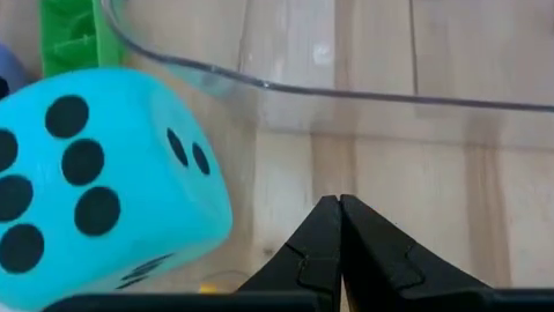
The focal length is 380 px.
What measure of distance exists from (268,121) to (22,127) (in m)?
0.112

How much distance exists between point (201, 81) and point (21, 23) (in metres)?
0.132

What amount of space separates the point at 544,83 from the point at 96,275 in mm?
228

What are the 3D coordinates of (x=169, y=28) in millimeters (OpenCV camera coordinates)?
(-66, -79, 238)

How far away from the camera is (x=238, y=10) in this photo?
233 mm

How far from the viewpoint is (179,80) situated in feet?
0.753

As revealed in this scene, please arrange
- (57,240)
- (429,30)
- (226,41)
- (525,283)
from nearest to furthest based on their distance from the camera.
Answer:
(57,240) < (525,283) < (429,30) < (226,41)

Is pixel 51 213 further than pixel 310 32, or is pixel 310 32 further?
pixel 310 32

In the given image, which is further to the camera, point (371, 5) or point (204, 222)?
point (371, 5)

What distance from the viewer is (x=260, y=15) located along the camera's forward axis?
22.9 cm

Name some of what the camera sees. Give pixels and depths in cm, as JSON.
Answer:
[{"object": "teal die", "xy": [80, 201], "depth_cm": 13.6}]

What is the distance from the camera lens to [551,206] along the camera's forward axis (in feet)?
0.584

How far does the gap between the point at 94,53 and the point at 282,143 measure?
10.9 centimetres

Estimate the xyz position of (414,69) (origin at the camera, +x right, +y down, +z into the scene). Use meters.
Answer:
(0.077, -0.048, 0.206)

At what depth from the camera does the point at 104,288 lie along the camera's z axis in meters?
0.144

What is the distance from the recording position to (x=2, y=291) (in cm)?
13.6

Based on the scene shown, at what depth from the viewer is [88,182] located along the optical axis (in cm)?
13.7

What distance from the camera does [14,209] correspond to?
0.457 ft
